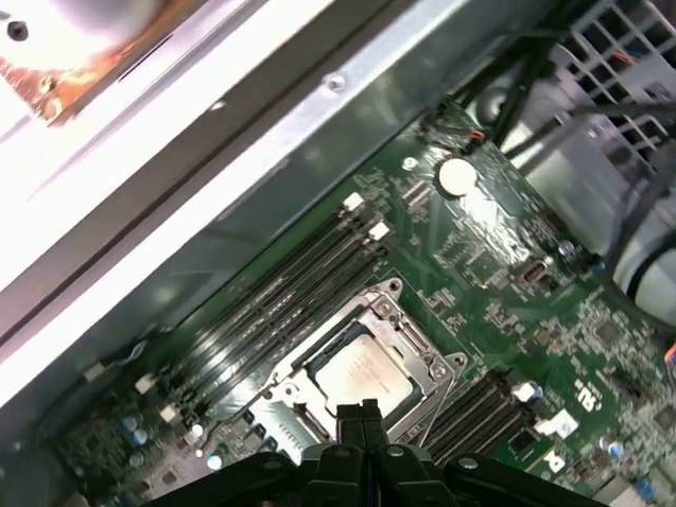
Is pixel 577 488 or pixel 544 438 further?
pixel 577 488

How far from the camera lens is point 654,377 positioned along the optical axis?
9.30 inches

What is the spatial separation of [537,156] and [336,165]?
0.438 feet

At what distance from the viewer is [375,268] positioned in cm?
23.7

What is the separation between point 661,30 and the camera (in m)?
0.18

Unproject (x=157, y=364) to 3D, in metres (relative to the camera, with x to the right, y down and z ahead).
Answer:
(-0.102, 0.063, 0.235)

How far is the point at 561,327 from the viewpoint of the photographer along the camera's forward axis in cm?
23.7

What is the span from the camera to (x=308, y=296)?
23.6 cm

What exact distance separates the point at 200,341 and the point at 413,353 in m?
0.12

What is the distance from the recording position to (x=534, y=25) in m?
0.23

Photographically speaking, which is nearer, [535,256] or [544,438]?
[544,438]

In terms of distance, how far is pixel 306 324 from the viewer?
0.772 feet

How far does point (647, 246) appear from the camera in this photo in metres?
0.25

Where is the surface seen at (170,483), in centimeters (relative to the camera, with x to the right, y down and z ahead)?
(-9.5, 13.1, 23.5)

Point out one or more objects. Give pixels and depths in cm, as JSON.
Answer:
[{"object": "cpu", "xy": [363, 376], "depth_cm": 22.8}, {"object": "case wall", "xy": [263, 159], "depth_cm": 8.9}]

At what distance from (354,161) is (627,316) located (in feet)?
0.58

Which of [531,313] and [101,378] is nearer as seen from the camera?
[101,378]
